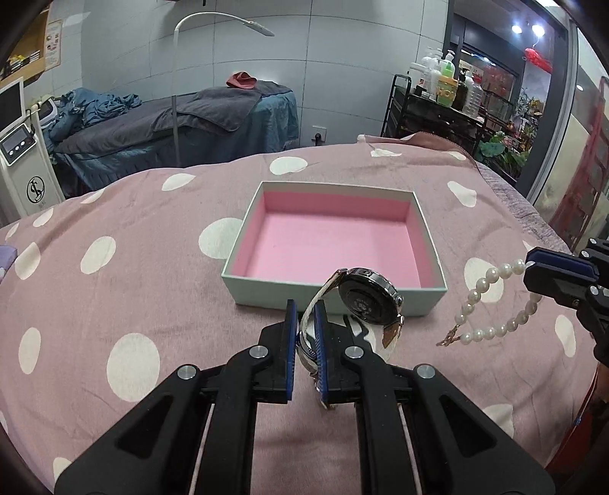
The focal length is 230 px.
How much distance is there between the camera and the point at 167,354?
0.171 m

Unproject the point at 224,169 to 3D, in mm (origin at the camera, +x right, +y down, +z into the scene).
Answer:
(-145, -140, 395)

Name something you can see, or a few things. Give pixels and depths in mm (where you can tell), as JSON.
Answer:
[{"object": "bottle trolley", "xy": [434, 115], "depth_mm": 677}, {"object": "pearl bracelet", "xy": [491, 304]}, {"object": "bedspread", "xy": [133, 289], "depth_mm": 214}, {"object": "wristwatch", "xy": [367, 297], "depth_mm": 126}]

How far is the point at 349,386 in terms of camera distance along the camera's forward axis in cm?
6.6

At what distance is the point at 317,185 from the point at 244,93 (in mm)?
680

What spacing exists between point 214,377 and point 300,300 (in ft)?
0.444

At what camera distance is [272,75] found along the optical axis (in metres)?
1.103

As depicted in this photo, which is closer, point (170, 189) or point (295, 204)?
point (295, 204)

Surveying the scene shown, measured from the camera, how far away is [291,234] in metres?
0.292

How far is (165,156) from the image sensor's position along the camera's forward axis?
2.511ft

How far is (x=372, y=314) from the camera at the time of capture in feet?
0.427

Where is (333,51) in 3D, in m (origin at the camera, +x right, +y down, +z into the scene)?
(0.165, -1.060, 0.944)

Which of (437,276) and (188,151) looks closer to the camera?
(437,276)

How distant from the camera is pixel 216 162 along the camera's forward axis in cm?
78.9

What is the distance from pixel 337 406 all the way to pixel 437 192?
357 mm

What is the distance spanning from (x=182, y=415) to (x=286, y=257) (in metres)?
0.224

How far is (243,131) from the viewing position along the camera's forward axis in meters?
0.748

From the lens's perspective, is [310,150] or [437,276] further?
[310,150]
